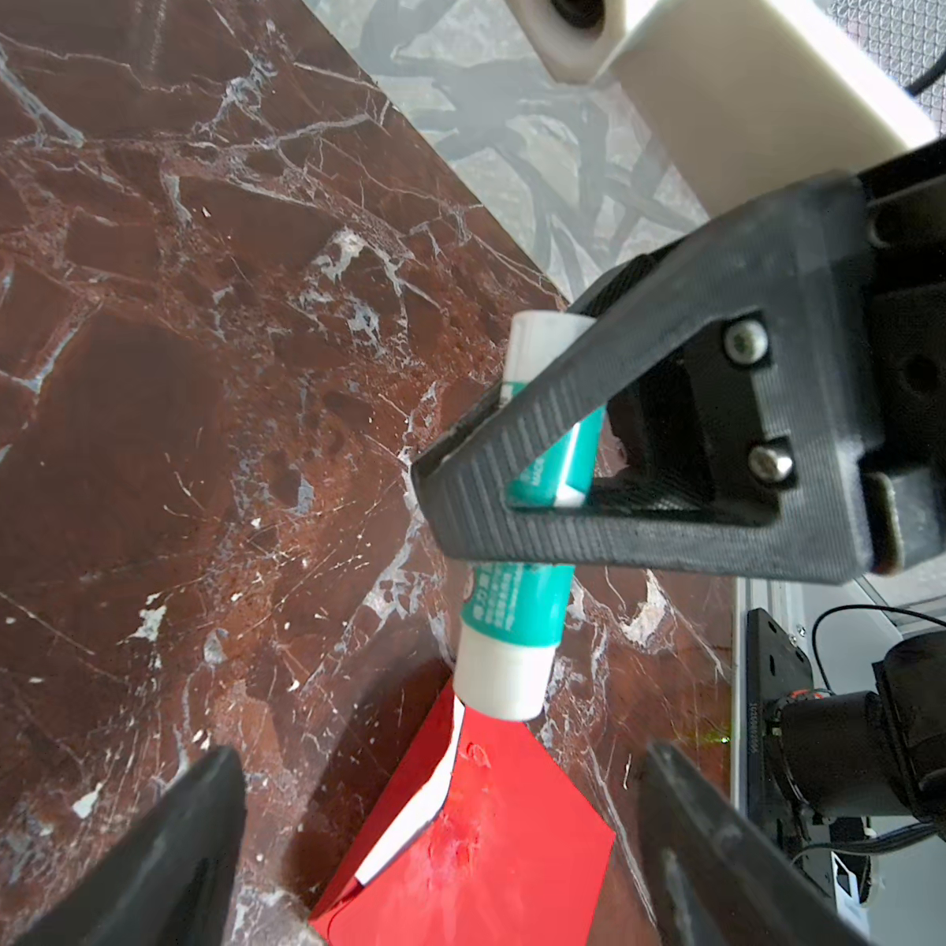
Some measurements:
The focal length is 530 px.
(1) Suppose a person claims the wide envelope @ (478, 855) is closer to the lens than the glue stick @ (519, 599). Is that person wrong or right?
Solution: wrong
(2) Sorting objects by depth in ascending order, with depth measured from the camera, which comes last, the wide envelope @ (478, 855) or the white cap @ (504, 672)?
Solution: the wide envelope
